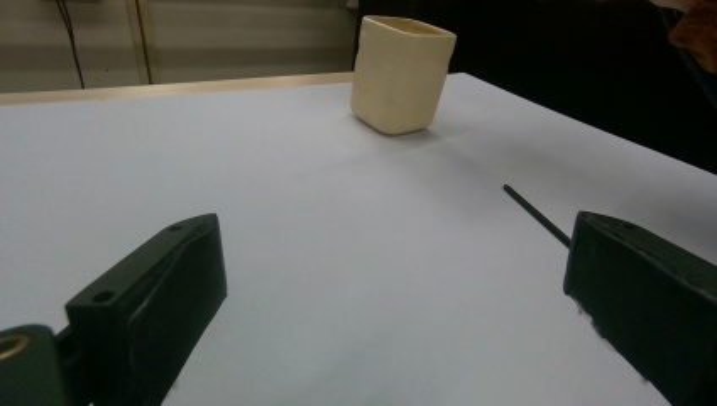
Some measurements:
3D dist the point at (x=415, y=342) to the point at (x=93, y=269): 181 mm
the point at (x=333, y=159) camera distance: 349 mm
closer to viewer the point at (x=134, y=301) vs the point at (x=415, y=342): The point at (x=134, y=301)
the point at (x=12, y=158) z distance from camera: 272 mm
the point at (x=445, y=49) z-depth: 381 mm
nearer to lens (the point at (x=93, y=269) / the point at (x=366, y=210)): The point at (x=93, y=269)
